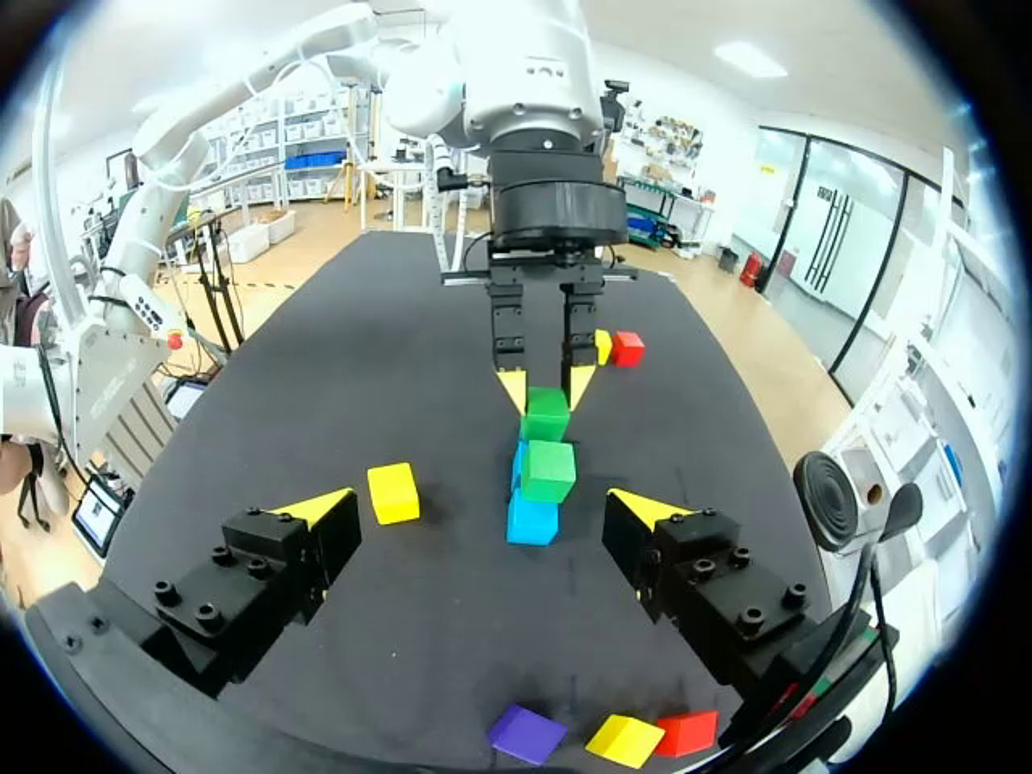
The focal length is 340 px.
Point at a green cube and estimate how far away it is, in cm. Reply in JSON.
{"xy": [550, 471], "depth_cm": 20.2}
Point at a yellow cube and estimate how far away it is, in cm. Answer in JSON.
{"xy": [392, 482], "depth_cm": 21.0}
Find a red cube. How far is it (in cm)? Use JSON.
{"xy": [629, 347], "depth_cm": 38.0}
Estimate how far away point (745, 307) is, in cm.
279.1
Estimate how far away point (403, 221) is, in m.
2.918
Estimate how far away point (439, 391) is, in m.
0.327
